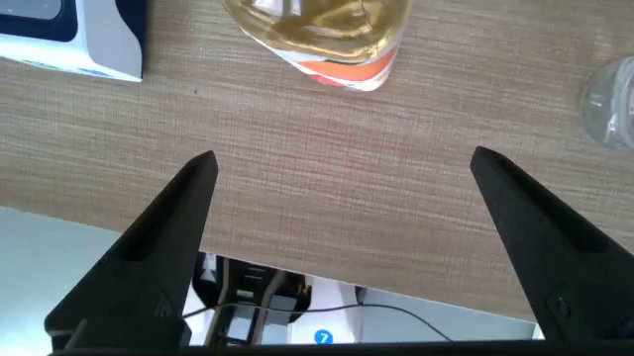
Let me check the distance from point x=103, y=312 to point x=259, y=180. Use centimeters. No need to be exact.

20 centimeters.

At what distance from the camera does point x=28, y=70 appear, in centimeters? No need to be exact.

28 centimeters.

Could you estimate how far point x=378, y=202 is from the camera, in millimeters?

250 millimeters.

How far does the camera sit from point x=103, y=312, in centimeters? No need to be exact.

6 centimeters.

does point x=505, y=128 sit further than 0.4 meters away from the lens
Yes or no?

No.

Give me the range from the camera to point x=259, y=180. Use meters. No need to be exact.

0.26 meters.

